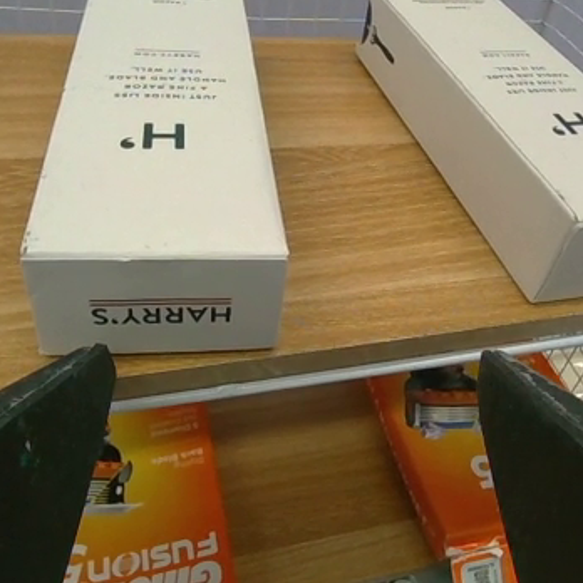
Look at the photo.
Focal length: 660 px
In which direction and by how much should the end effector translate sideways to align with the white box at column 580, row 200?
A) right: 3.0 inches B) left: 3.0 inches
A) right: 3.0 inches
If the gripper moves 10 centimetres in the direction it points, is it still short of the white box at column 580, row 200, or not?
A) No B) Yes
A) No
